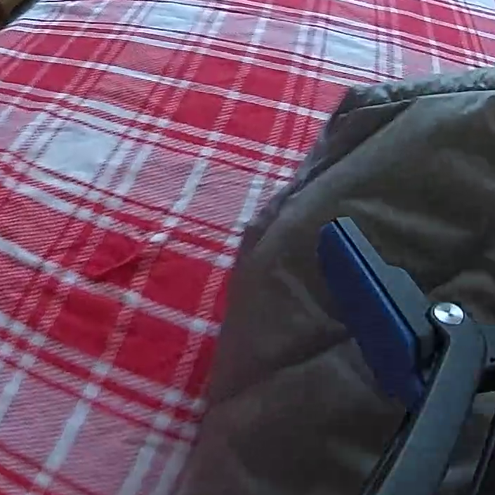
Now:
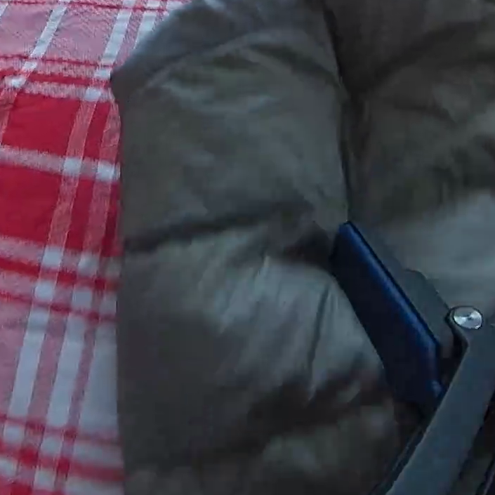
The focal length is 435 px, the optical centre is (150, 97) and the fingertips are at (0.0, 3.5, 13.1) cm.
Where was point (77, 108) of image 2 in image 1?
[209, 272]
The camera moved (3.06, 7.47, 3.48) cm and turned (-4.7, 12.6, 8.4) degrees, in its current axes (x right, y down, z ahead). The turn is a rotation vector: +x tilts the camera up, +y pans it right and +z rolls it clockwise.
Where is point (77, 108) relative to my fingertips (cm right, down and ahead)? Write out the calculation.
Match in image 1: (209, 272)
Lens distortion: too large to triangulate
Estimated depth: about 21.2 cm
Right of the camera = (x - centre x) * depth / focal length = (77 - 150) * 21.2 / 435 = -3.6 cm
Down from the camera = (y - centre y) * depth / focal length = (108 - 97) * 21.2 / 435 = 0.5 cm
From the fingertips = (right, down, depth) - fingertips = (-3.6, 0.5, 21.2) - (0.0, 3.5, 13.1) = (-3.6, -3.0, 8.1) cm
Is that point where the fingertips would close? no
